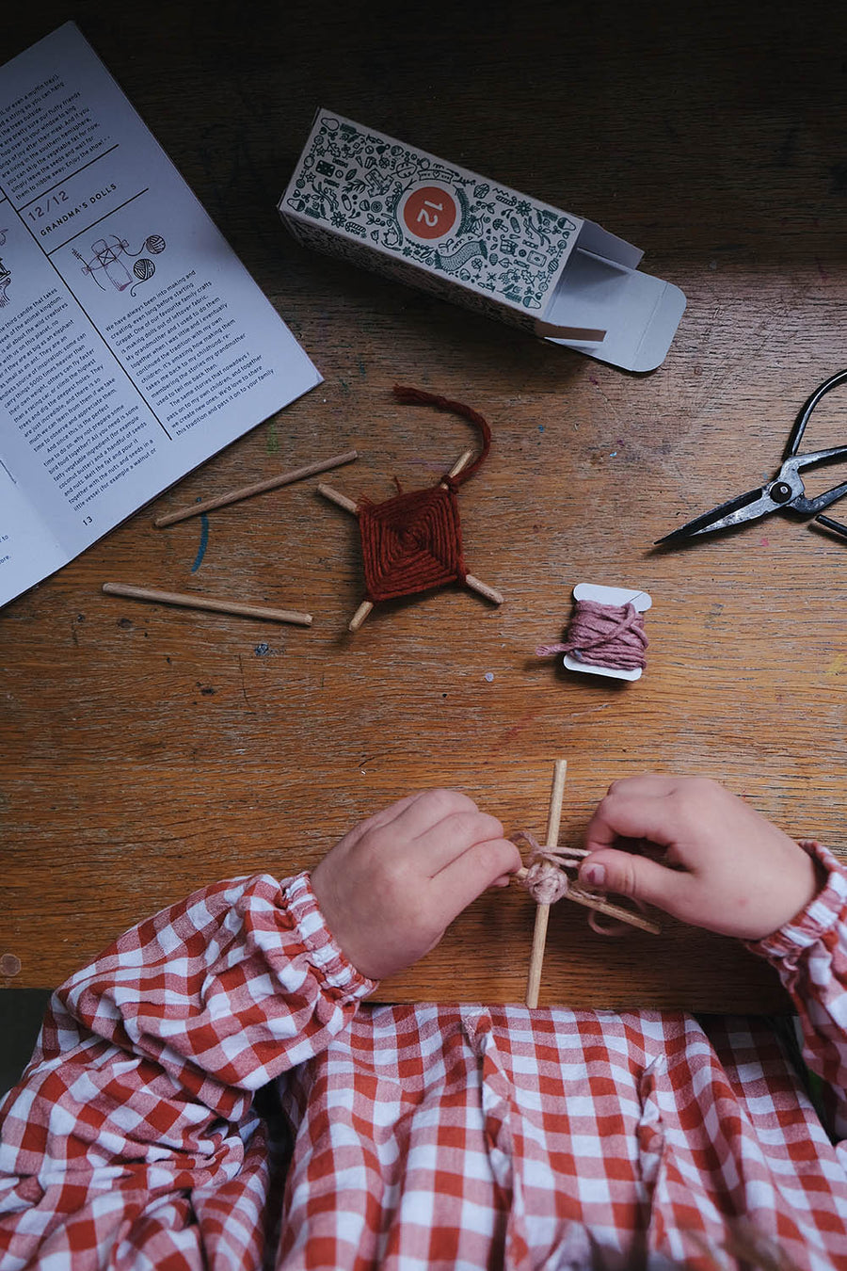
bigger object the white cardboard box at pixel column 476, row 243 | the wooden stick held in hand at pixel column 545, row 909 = white cardboard box
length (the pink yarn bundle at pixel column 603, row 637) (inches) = 1.7
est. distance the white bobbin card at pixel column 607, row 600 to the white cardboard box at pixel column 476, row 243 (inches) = 6.2
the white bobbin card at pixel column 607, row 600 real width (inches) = 1.2
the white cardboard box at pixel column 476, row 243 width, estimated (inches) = 2.0
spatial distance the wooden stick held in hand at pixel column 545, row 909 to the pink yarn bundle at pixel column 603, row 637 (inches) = 4.3
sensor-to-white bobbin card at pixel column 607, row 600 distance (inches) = 19.9
